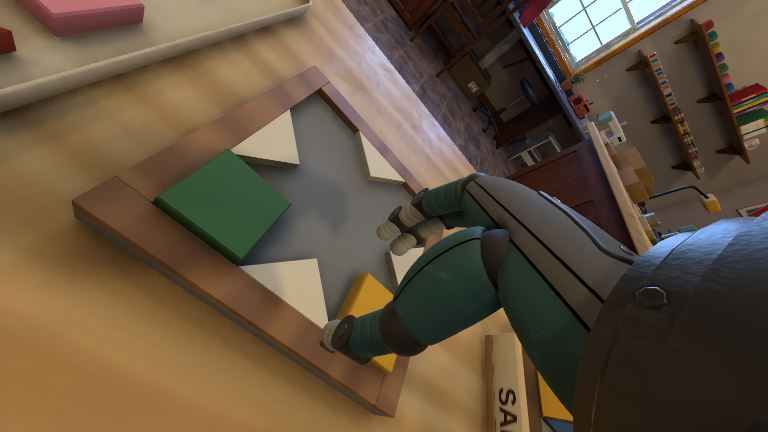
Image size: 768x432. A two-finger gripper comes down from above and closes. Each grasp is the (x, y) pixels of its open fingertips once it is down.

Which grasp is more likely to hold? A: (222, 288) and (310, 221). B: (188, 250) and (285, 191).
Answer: B

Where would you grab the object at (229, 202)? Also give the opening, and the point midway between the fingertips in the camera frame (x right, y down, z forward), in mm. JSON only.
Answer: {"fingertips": [[175, 160], [279, 244]], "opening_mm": 74, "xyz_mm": [-92, -6, 167]}

